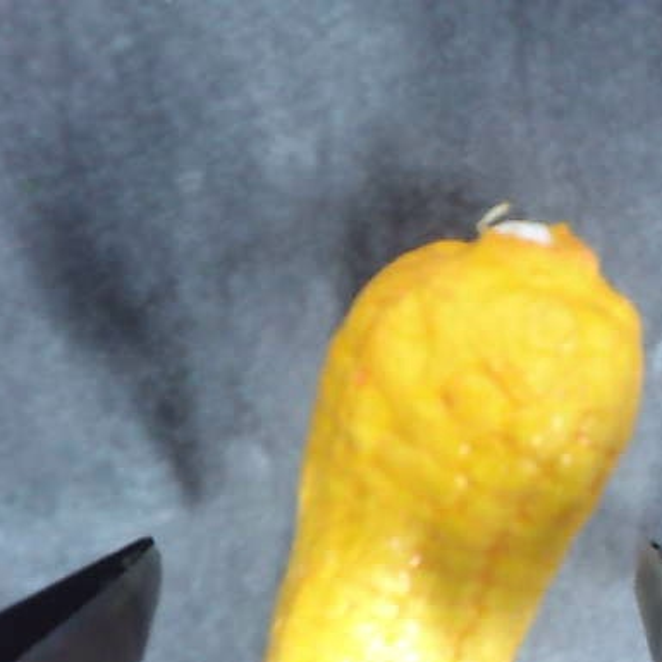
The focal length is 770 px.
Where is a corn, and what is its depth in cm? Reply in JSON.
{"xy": [451, 518], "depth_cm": 9.8}
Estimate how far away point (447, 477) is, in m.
0.095
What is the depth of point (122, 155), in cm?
12.4
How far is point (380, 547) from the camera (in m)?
0.101
